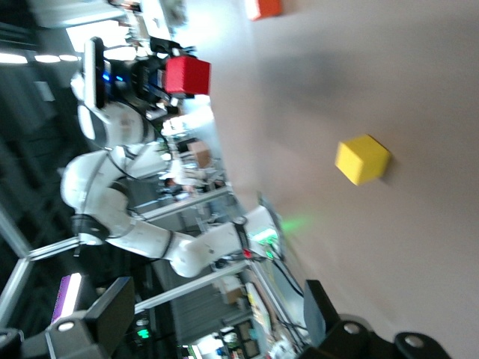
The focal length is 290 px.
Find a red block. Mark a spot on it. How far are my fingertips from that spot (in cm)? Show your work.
Where the fingertips would meet: pixel (222, 286), depth ≈ 16.4 cm
Red block: pixel (187, 76), depth ≈ 42.5 cm
Ahead = object depth − fingertip depth = 42.5 − 16.4 = 26.1 cm
Right of the fingertips ≈ -6.8 cm
Down from the fingertips ≈ -21.3 cm
Straight-line distance = √(ahead² + right² + down²) = √(26.1² + (-6.8)² + (-21.3)²) = 34.4 cm
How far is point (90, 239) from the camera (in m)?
0.78
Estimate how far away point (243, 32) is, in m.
0.75
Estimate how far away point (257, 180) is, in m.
1.06
